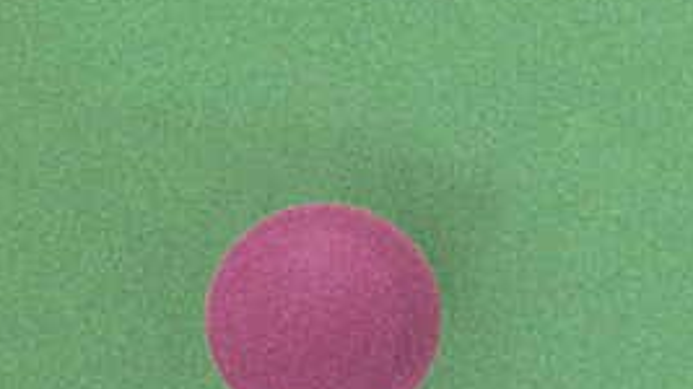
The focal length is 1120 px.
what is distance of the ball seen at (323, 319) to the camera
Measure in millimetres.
175 millimetres.

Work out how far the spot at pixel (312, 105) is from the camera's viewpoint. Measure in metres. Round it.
0.22 metres.

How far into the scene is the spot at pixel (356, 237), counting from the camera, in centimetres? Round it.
18 centimetres.

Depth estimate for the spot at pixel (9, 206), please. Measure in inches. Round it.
9 inches.

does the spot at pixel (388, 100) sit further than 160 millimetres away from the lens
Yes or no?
Yes.

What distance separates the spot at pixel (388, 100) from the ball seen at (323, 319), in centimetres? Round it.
6 centimetres.

